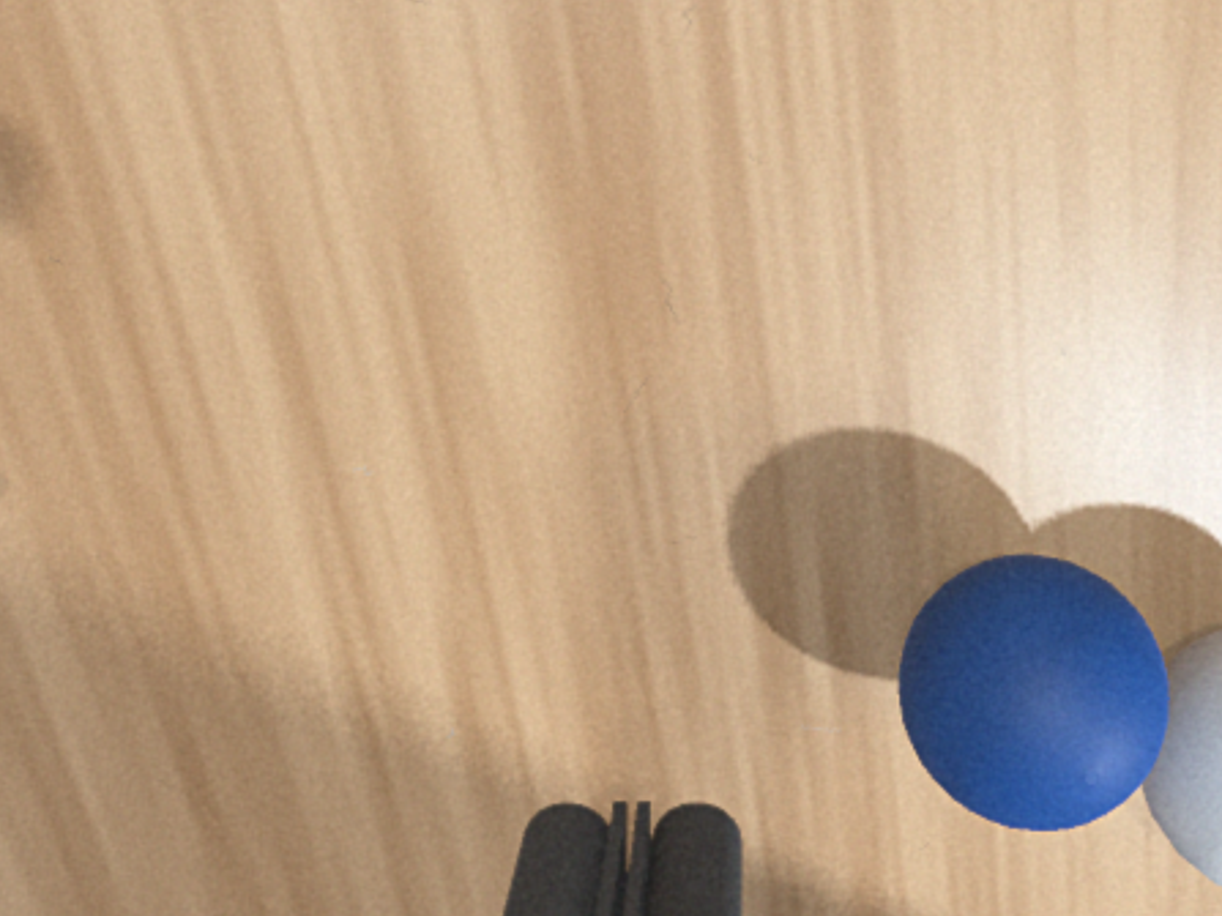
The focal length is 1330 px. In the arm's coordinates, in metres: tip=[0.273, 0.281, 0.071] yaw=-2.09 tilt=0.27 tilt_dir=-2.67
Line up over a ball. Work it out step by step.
Ball: at (1034, 693)
Spot straight below the gripper: (559, 499)
Error right in the picture ~ 0.060 m
Error up in the picture ~ -0.019 m
Picture right, in the arm's axes = (cos(yaw), sin(yaw)) = (cos(-2.09), sin(-2.09)) = (-0.496, -0.868)
Picture up, in the arm's axes = (-sin(yaw), cos(yaw)) = (0.868, -0.496)
Move = error right * picture right + error up * picture up = 0.060 * (-0.496, -0.868) + (-0.019) * (0.868, -0.496) = (-0.046, -0.043) m
New position = tip + move = (0.273, 0.281) + (-0.046, -0.043) = (0.227, 0.238) m
Distance to move = sqrt((-0.046)**2 + (-0.043)**2) = 0.063 m
Lined up already (within 0.02 m)? 0.063 >= 0.02, so no
